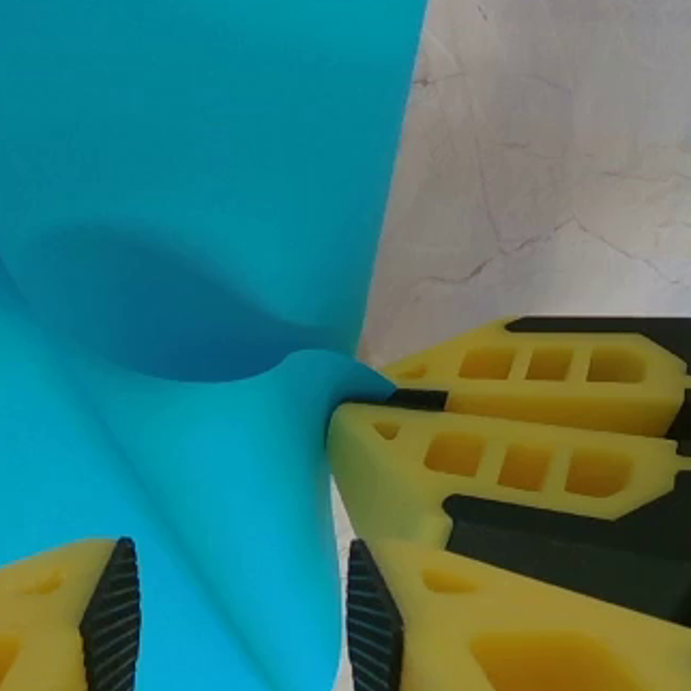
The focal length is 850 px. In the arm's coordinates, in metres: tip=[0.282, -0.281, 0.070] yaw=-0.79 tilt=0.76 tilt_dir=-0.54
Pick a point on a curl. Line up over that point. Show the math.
Curl: at (170, 280)
Spot straight below the gripper: (10, 426)
Gap right in the picture: about 0.031 m
Gap up in the picture: about 0.017 m
Picture right, in the arm's axes = (cos(yaw), sin(yaw)) = (cos(-0.79), sin(-0.79)) = (0.704, -0.710)
Picture up, in the arm's axes = (-sin(yaw), cos(yaw)) = (0.710, 0.704)
Move = gap right * picture right + gap up * picture up = 0.031 * (0.704, -0.710) + 0.017 * (0.710, 0.704) = (0.034, -0.010) m
New position = tip + move = (0.282, -0.281) + (0.034, -0.010) = (0.316, -0.291) m
Length of the move = sqrt(0.034^2 + (-0.010)^2) = 0.035 m
Lined up before the move (within 0.02 m)? 0.035 >= 0.02, so no
